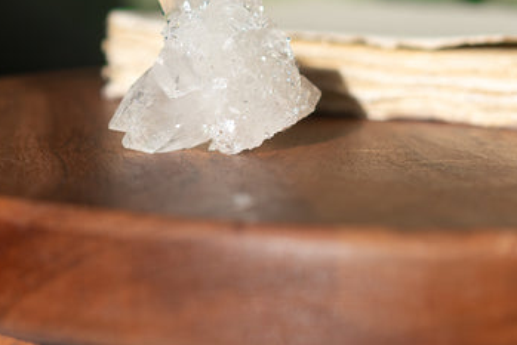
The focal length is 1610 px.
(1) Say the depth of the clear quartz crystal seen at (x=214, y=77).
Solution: About 15.4 inches.
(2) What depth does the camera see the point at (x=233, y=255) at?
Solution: About 12.3 inches.
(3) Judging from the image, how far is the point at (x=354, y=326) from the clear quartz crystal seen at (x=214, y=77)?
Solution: About 3.8 inches.
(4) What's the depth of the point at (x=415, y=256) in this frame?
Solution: About 12.1 inches.
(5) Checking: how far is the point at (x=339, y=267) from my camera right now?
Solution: About 12.2 inches.
